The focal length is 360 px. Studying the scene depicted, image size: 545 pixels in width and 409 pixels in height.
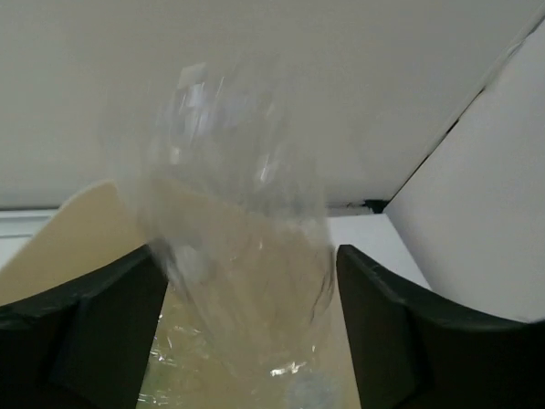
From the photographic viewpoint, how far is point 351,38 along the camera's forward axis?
0.41 m

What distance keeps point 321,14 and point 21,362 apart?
0.41m

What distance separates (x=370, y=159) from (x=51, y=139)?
1.507ft

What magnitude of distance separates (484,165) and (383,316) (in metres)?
0.55

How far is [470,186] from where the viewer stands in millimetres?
563

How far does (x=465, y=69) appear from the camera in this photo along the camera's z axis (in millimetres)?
503

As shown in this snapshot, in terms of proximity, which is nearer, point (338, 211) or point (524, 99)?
point (524, 99)

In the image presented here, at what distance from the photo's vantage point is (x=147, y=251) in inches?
5.12

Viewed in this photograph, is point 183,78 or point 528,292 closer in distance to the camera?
point 183,78

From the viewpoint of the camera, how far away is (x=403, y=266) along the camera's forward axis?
2.013ft

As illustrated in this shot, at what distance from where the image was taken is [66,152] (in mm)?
418

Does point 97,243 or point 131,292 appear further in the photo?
point 97,243

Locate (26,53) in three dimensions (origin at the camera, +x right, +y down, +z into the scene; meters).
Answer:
(-0.226, -0.139, 0.324)

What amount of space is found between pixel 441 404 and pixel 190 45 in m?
0.38

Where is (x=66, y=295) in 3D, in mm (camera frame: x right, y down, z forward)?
(-51, 22, 86)

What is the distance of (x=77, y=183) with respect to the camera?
460 mm

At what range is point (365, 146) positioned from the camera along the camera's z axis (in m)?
0.57

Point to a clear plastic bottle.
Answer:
(239, 208)
